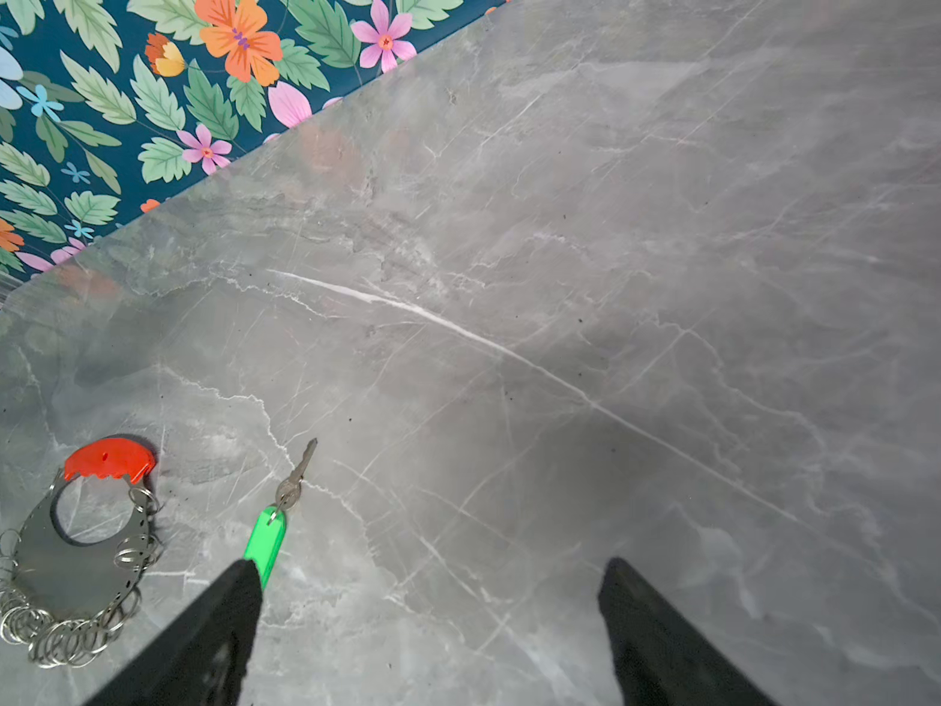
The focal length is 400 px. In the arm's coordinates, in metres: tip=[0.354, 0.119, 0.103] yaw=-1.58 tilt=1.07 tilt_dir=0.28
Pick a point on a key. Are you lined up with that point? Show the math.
Key: pixel (268, 542)
Where the gripper would land if it went straight down: (525, 584)
Error right in the image ≈ -0.140 m
Error up in the image ≈ 0.022 m
Image right, in the arm's axes = (cos(yaw), sin(yaw)) = (cos(-1.58), sin(-1.58)) = (-0.009, -1.000)
Image up, in the arm's axes = (-sin(yaw), cos(yaw)) = (1.000, -0.009)
Move = error right × image right + error up × image up = -0.140 × (-0.009, -1.000) + 0.022 × (1.000, -0.009) = (0.023, 0.140) m
Goal = tip + move = (0.354, 0.119) + (0.023, 0.140) = (0.377, 0.259) m
Length of the move = √(0.023² + 0.140²) = 0.142 m
Lined up (within 0.02 m)? 0.142 ≥ 0.02, so no
